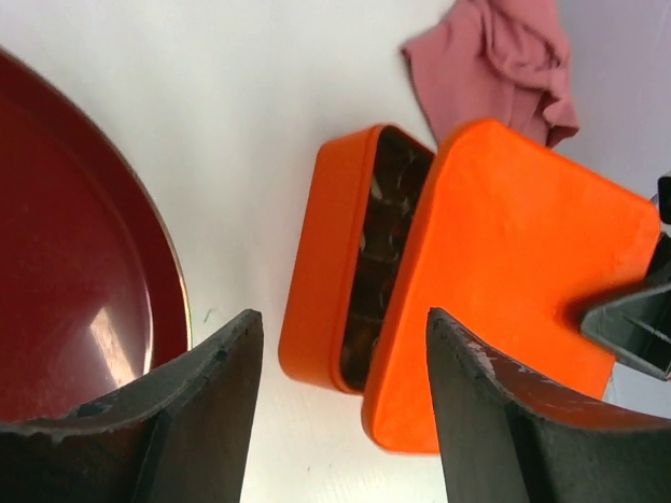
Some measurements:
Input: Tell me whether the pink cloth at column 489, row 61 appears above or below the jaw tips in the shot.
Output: above
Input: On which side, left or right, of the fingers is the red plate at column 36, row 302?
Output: left
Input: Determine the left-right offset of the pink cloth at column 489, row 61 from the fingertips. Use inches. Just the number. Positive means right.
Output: +5.9
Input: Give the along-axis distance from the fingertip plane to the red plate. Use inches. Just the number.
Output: 1.8
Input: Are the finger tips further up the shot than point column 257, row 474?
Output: yes
